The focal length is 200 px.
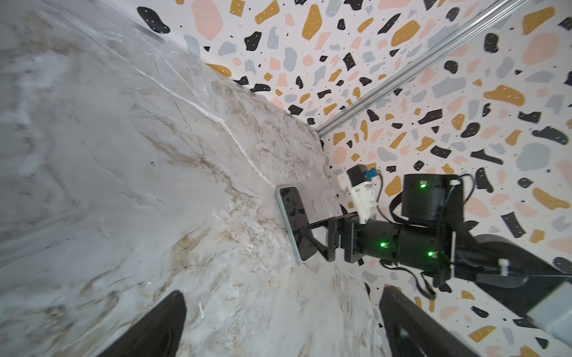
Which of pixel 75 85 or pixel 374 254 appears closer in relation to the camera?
pixel 75 85

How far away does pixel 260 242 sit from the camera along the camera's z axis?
1.137ft

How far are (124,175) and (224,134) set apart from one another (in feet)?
0.59

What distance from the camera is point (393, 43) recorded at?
1.675 feet

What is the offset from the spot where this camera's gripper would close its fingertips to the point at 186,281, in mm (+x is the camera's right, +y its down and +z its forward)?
(-114, 53, 146)

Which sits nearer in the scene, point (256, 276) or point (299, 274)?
point (256, 276)

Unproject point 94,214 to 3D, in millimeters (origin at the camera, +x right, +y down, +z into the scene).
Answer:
(-187, 24, 200)

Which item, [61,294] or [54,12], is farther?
[54,12]

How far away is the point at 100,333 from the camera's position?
175 mm

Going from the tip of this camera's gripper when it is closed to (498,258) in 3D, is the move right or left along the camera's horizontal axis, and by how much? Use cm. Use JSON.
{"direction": "right", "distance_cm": 23.1}

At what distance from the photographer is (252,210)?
359 millimetres

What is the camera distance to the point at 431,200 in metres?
0.26

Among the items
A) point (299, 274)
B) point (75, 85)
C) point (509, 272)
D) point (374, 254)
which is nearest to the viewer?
point (509, 272)

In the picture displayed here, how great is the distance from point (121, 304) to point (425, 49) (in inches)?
31.82

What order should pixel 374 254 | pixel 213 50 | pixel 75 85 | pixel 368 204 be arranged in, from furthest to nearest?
pixel 213 50
pixel 368 204
pixel 374 254
pixel 75 85

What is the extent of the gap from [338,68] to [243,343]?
601 millimetres

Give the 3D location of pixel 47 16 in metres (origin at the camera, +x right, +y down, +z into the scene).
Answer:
(-0.270, -0.186, 0.232)

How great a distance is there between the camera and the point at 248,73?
486mm

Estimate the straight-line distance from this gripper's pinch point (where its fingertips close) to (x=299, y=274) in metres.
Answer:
0.32

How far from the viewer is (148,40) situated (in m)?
0.32

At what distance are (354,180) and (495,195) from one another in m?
0.43

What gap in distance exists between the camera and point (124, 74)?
10.84 inches

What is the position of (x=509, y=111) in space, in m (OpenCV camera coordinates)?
(0.547, -0.175, 0.483)

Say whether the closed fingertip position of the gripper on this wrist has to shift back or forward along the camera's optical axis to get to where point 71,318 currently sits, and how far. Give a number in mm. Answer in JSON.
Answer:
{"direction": "forward", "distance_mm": 72}

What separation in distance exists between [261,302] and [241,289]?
0.04 m
